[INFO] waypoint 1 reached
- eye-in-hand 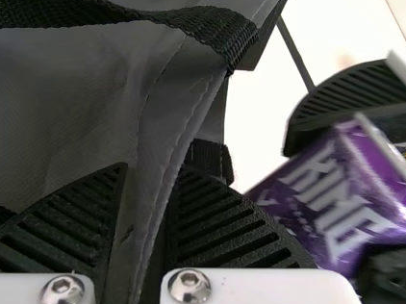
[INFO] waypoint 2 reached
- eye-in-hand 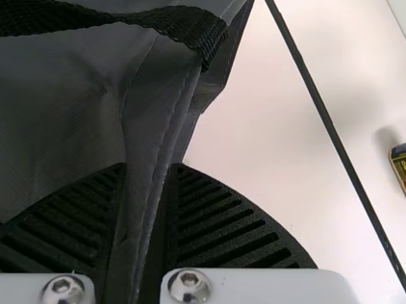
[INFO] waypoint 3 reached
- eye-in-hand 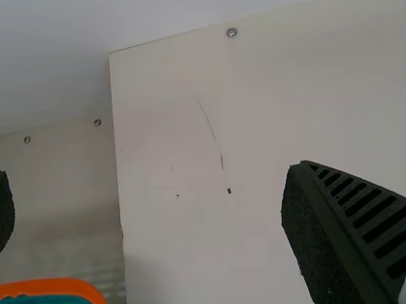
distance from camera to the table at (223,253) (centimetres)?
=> It's about 40.5cm away.
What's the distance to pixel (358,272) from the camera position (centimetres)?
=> Around 7.8cm.
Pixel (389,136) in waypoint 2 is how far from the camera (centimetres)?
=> It's about 61.4cm away.
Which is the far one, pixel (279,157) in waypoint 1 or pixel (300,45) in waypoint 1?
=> Farther: pixel (300,45) in waypoint 1
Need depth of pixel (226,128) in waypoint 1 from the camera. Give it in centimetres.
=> 45.1cm from the camera.
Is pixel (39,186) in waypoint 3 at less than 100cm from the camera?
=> yes
